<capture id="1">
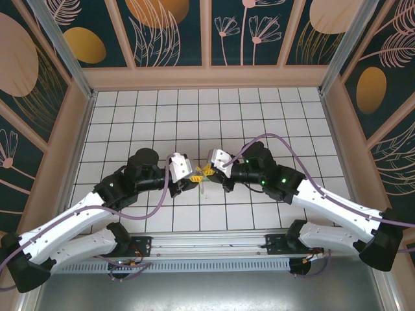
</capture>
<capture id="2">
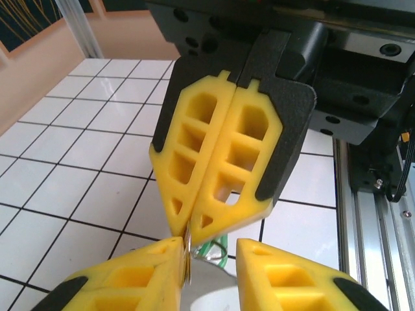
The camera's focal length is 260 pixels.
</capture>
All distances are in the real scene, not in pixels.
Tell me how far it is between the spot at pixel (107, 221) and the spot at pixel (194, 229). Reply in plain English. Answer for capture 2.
About 346 mm.
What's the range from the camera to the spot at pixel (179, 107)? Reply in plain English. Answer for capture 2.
It's about 96 mm away.
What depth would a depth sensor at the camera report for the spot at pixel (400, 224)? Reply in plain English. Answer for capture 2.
338 mm.
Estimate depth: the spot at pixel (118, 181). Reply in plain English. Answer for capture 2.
I'd estimate 448 mm.
